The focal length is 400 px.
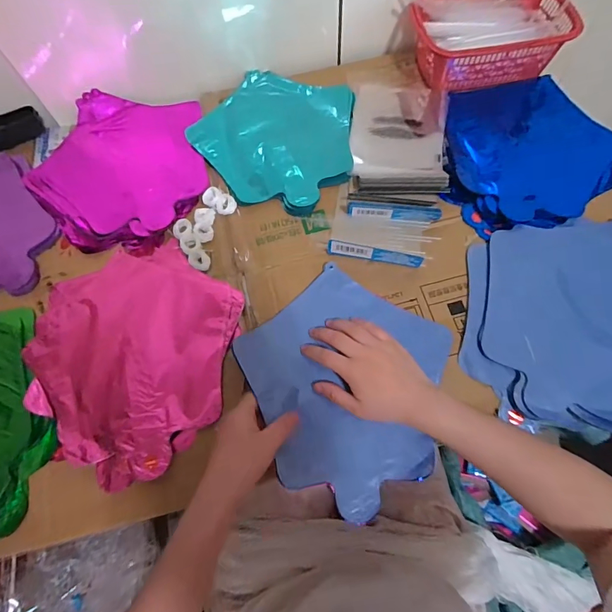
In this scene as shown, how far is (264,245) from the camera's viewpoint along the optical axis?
516 mm

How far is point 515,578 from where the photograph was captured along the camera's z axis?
662 mm

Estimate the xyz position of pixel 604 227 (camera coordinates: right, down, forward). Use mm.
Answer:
(368, -97, 494)

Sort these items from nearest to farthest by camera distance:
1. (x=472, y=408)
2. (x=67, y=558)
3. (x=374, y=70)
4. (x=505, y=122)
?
(x=472, y=408)
(x=505, y=122)
(x=374, y=70)
(x=67, y=558)

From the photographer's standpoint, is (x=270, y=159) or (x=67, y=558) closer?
(x=270, y=159)

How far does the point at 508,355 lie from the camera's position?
17.71 inches

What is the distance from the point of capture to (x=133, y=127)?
605 millimetres

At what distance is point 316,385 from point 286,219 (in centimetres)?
22.1

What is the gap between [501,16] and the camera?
597 mm

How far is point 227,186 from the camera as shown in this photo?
54.0 cm

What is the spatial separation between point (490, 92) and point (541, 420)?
1.559 ft

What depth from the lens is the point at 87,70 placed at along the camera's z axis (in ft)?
1.888

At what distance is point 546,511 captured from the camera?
37.2cm

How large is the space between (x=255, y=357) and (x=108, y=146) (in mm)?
409

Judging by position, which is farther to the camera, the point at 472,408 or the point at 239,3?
the point at 239,3

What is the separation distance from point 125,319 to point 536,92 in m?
0.656

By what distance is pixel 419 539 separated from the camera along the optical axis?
0.505 meters

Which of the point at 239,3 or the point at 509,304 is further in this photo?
the point at 239,3

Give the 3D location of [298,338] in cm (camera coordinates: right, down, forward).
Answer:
(-0.9, 3.8, 46.2)

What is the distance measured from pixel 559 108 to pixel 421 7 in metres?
0.246

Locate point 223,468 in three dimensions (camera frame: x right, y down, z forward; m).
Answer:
(-0.073, 0.145, 0.357)

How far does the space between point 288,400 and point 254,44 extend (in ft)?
1.784

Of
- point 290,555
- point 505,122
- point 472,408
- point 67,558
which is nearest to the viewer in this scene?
point 472,408
